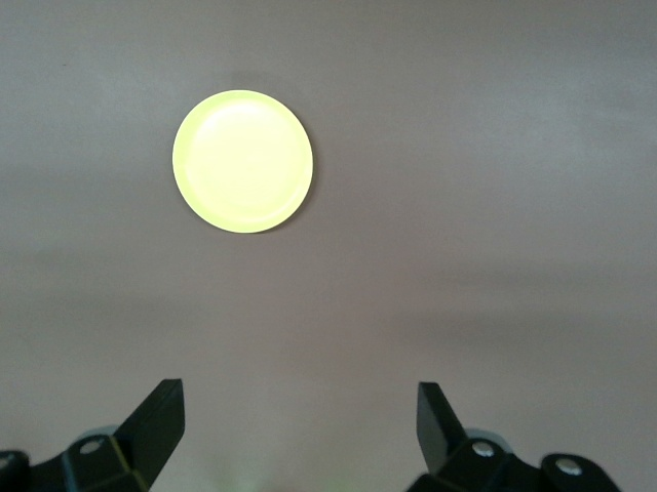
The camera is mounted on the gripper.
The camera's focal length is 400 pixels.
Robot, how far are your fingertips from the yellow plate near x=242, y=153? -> approximately 424mm
